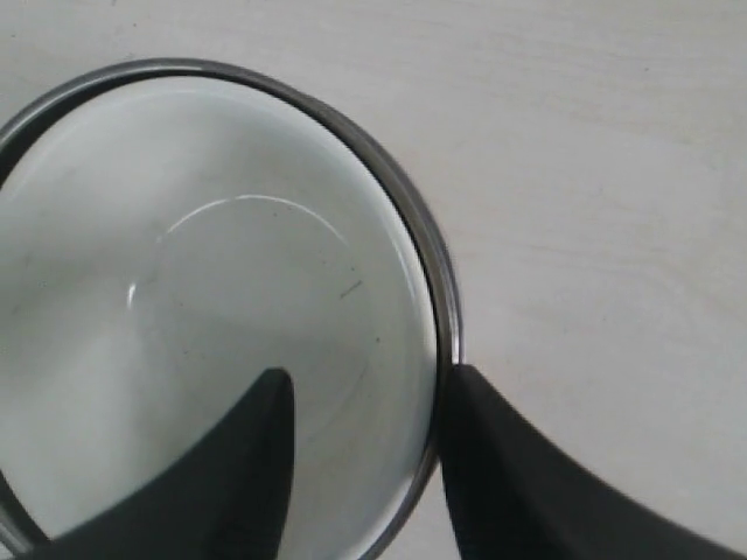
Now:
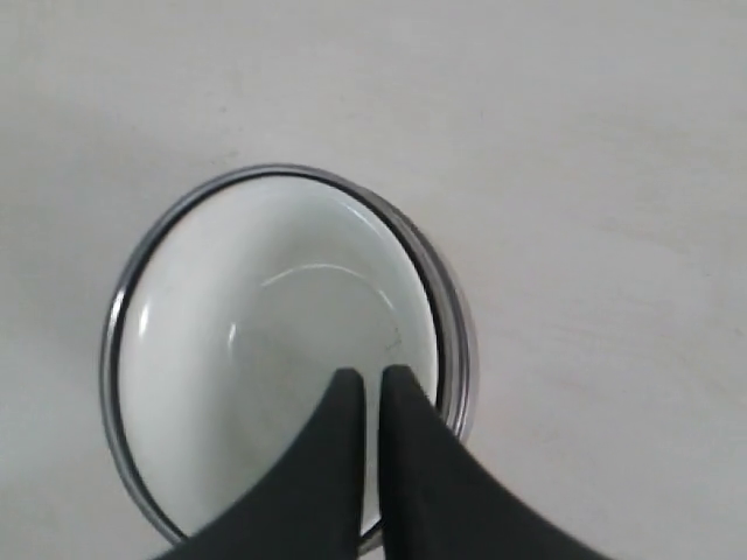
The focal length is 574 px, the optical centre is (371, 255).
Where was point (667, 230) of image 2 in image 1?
[660, 109]
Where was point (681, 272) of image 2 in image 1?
[677, 163]
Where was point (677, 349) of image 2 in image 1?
[671, 261]
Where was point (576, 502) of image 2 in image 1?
hidden
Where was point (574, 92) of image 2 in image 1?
out of view
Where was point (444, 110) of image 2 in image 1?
out of view
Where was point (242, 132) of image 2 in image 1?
[130, 20]
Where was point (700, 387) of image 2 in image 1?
[699, 307]
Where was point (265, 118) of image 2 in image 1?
out of view
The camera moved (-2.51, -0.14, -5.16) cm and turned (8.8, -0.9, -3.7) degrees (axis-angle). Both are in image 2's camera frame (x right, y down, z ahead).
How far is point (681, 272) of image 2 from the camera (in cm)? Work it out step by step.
In image 1: (677, 163)
Lens distortion: small
Without the rotation = (677, 163) rotated by (-8.8, 0.9, 3.7) degrees = (688, 272)
Shift in x = 688 − 681 = 7 px, too small to triangulate
Estimated depth ≈ 23.3 cm
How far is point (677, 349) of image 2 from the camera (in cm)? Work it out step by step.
In image 1: (671, 261)
Lens distortion: small
Without the rotation = (671, 261) rotated by (-8.8, 0.9, 3.7) degrees = (684, 371)
Shift in y = 371 − 349 = 22 px
Pixels from centre = 371 − 255 = 116 px
Depth = (focal length × move down − pixels from centre × move ahead) / shift = (574 × (-0.14) − 116 × (-5.16)) / 22 = (-80.36 − (-598.56)) / 22 = 518.2 / 22 = 23.6 cm
